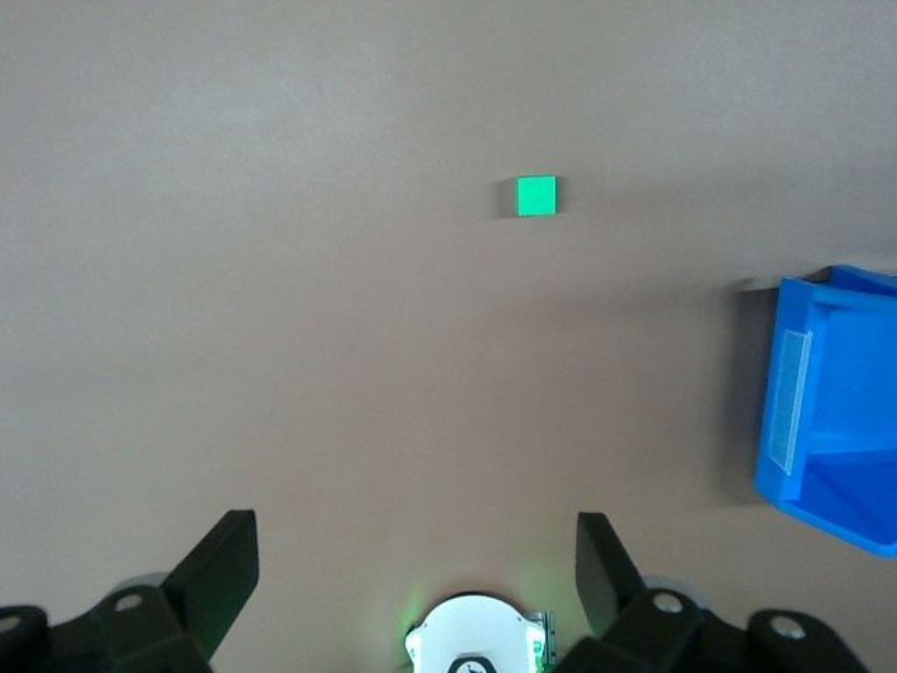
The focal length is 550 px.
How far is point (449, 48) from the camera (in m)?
0.482
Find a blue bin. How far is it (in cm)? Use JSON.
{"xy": [827, 466], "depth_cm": 59.6}
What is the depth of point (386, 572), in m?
0.672
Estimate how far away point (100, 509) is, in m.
0.654
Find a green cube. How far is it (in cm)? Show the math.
Position in the image: (537, 189)
Edges: (536, 175), (536, 215)
Apparent span = 215 - 175 = 40 px
Actual span: about 3.6 cm
Distance from the camera = focal length * actual span / apparent span = 550 * 3.6 / 40 = 49.5 cm
